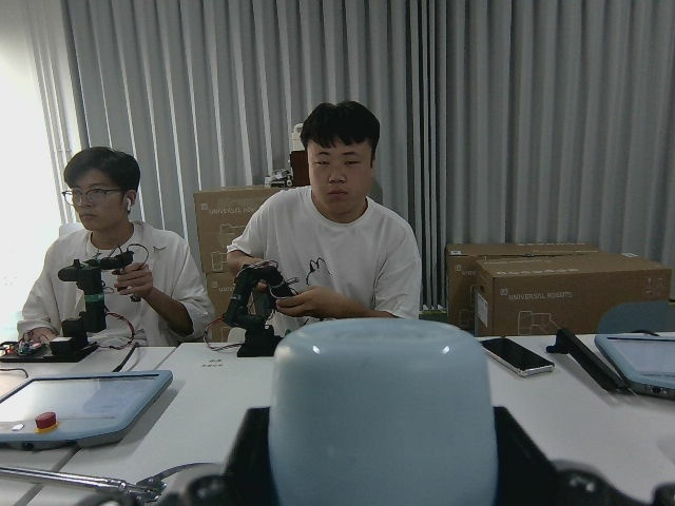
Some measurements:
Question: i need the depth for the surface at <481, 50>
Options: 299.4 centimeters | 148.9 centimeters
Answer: 299.4 centimeters

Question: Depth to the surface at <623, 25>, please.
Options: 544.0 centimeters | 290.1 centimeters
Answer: 290.1 centimeters

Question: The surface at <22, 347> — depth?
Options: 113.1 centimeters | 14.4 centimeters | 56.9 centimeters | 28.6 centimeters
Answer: 113.1 centimeters

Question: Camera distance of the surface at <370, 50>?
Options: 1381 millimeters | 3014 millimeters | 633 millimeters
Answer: 3014 millimeters

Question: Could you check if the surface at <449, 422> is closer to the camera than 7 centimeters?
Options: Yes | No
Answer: No

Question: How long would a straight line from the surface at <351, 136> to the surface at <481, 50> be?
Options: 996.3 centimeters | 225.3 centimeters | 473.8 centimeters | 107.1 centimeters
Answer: 225.3 centimeters

